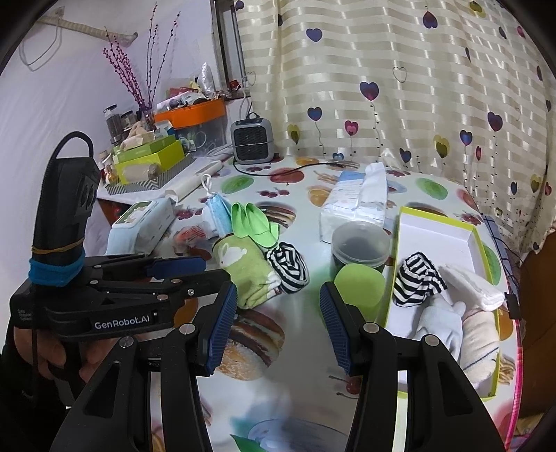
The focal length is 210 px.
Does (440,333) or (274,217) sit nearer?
(440,333)

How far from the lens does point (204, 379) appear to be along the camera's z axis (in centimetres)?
17.3

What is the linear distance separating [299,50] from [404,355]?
2.387 feet

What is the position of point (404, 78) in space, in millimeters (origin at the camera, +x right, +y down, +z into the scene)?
(365, -441, 406)

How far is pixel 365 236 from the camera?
0.227m

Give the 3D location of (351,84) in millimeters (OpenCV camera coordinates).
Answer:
(232, -459, 515)

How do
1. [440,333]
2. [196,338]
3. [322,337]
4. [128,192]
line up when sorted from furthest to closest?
[128,192] → [322,337] → [440,333] → [196,338]

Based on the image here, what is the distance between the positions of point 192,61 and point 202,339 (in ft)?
3.402

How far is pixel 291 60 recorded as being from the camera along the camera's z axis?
19.86 inches

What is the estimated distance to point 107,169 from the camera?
0.675m

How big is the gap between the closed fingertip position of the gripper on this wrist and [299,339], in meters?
0.107

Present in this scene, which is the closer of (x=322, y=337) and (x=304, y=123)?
(x=322, y=337)

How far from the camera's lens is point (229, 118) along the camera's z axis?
0.798 m

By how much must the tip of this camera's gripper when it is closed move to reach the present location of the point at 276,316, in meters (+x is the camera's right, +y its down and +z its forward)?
(-0.001, 0.057, 0.100)

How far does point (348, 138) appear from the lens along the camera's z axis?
0.604 metres

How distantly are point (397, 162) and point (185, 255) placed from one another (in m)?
0.663

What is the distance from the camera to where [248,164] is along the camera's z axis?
2.003 feet

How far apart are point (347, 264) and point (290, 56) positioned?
64.9cm

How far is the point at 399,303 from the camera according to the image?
20.2cm

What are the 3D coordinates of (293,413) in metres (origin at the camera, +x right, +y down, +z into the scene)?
(0.015, 0.162, 0.142)

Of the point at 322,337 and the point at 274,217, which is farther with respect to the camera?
the point at 274,217

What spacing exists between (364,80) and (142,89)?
0.972m

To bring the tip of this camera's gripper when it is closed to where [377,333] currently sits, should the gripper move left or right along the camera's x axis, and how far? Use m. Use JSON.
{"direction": "right", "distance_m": 0.039}

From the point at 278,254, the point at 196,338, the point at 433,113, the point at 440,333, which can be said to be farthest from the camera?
the point at 433,113

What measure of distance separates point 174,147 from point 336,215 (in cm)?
65.5

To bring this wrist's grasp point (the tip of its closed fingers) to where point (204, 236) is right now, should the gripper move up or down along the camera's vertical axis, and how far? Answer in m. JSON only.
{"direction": "up", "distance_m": 0.031}

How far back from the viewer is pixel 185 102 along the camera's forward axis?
60.5cm
